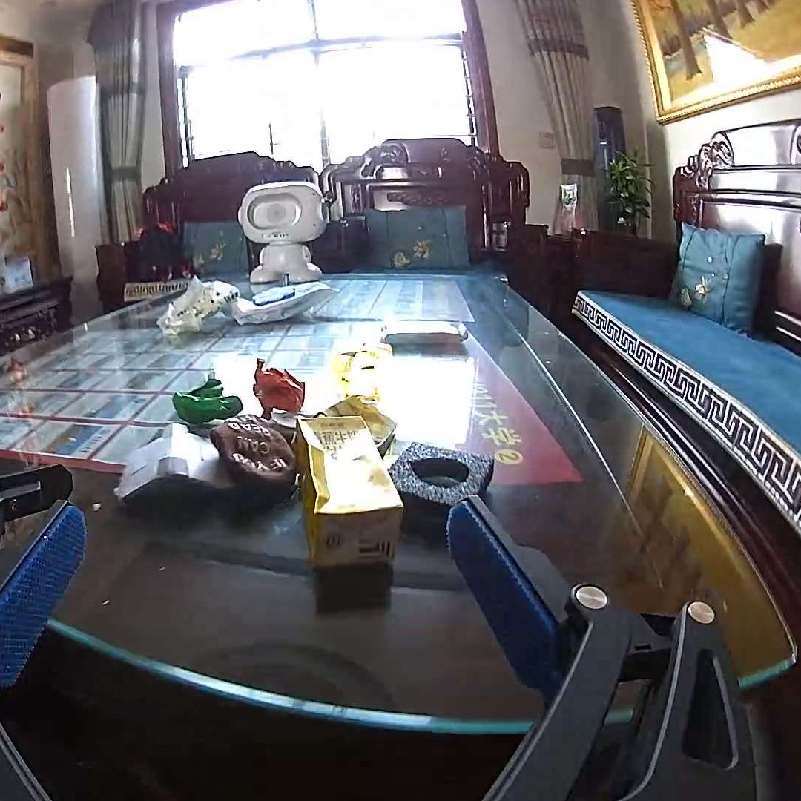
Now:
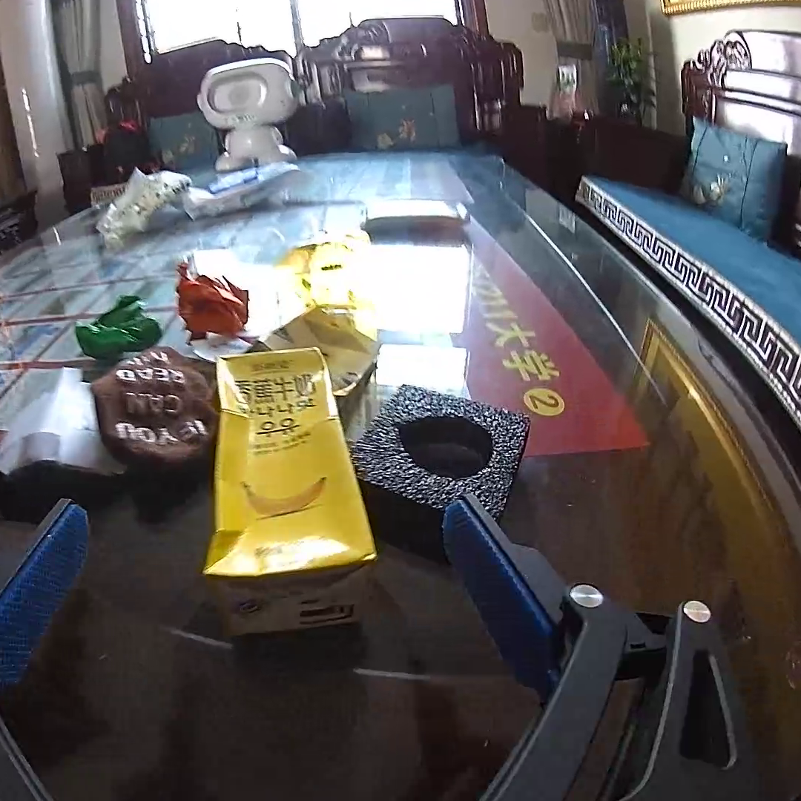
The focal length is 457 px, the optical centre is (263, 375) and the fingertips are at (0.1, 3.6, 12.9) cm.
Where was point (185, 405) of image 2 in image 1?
[271, 449]
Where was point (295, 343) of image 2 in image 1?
[344, 414]
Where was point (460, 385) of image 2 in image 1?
[451, 447]
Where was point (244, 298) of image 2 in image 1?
[302, 387]
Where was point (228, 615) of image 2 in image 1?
[320, 547]
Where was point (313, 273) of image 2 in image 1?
[352, 372]
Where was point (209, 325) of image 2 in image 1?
[277, 403]
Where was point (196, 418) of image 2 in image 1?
[278, 457]
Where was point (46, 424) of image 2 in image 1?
[172, 454]
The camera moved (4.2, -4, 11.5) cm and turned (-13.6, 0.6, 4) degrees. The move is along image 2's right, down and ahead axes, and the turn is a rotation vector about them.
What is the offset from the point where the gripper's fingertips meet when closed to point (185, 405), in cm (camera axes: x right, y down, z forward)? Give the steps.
In image 1: (271, 449)
Lens distortion: small
Corrected for the turn = (271, 449) rotated by (13.6, -0.6, -4) degrees = (267, 339)
Parallax in x = 267 - 185 = 82 px
Pixels from centre = 267 - 263 = 4 px
Depth = (focal length × move right - pixels from centre × move ahead) / parallax = (457 × 4.2 - 4 × 11.5) / 82 = (1919.4 - 46) / 82 = 1873.4 / 82 = 22.8 cm
Right of the camera = (x - centre x) × depth / focal length = (185 - 263) × 22.8 / 457 = -3.9 cm
Down from the camera = (y - centre y) × depth / focal length = (405 - 375) × 22.8 / 457 = 1.5 cm
Offset = (right, down, depth) - fingertips = (-3.9, 1.5, 22.8) - (0.1, 3.6, 12.9) = (-4.0, -2.1, 9.9) cm
Between the fingers? no
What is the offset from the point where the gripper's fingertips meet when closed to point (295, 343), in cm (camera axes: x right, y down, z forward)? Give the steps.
In image 1: (344, 414)
Lens distortion: small
Corrected for the turn = (344, 414) rotated by (13.6, -0.6, -4) degrees = (339, 299)
Parallax in x = 339 - 295 = 44 px
Pixels from centre = 339 - 263 = 76 px
Depth = (focal length × move right - pixels from centre × move ahead) / parallax = (457 × 4.2 - 76 × 11.5) / 44 = (1919.4 - 874) / 44 = 1045.4 / 44 = 23.8 cm
Right of the camera = (x - centre x) × depth / focal length = (295 - 263) × 23.8 / 457 = 1.7 cm
Down from the camera = (y - centre y) × depth / focal length = (343 - 375) × 23.8 / 457 = -1.7 cm
Offset = (right, down, depth) - fingertips = (1.7, -1.7, 23.8) - (0.1, 3.6, 12.9) = (1.6, -5.3, 10.9) cm
Between the fingers? no
